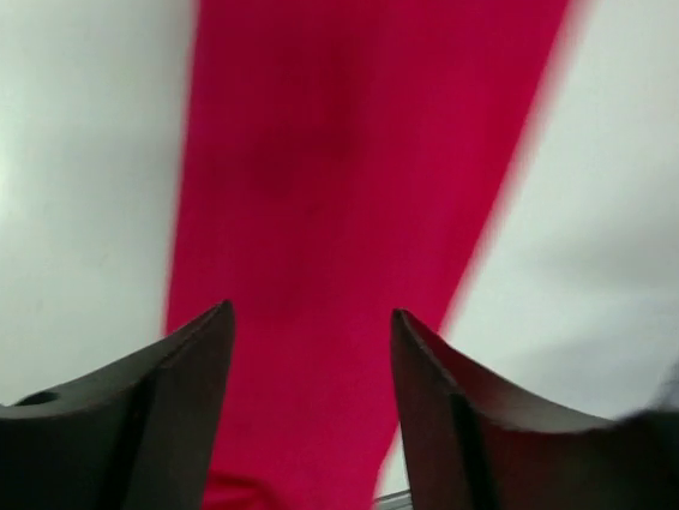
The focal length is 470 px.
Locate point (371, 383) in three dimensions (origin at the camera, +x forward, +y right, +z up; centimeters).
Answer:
(34.3, 2.3, -9.4)

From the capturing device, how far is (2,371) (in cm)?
22.5

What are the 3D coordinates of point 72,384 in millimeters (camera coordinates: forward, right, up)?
(82, -48, -23)

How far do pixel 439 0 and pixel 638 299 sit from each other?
1.292ft

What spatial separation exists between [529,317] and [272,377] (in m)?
0.233

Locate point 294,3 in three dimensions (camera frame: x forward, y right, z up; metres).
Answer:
(0.203, -0.019, 0.109)

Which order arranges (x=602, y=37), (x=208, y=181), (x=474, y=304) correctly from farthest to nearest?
(x=474, y=304), (x=602, y=37), (x=208, y=181)

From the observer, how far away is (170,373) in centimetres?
9.0

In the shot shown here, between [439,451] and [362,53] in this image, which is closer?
[439,451]

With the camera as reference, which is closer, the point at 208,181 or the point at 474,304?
the point at 208,181

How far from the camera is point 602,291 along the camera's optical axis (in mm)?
440

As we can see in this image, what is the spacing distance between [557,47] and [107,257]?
0.925 ft

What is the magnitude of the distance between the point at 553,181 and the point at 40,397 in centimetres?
34.4

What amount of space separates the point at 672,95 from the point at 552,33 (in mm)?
150

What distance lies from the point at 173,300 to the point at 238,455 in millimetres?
133

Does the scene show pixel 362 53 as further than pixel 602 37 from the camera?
No

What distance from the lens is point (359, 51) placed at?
22.4cm

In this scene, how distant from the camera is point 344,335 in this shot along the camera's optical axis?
12.20 inches

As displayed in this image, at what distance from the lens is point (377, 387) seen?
34.8cm

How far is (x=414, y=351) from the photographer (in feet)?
0.353

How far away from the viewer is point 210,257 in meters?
0.243

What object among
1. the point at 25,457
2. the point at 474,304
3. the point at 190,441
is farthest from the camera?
the point at 474,304

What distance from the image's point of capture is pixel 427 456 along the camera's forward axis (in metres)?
0.091
